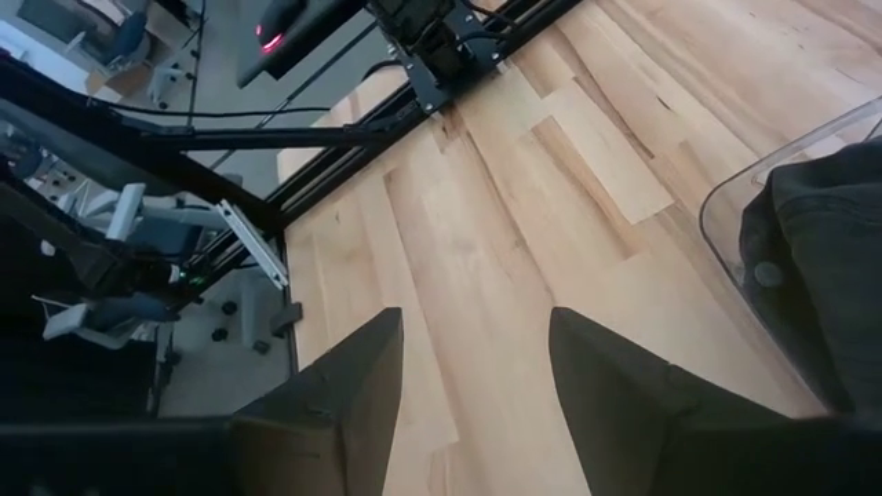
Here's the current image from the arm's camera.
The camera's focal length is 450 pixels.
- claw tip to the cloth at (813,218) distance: 9.2 inches
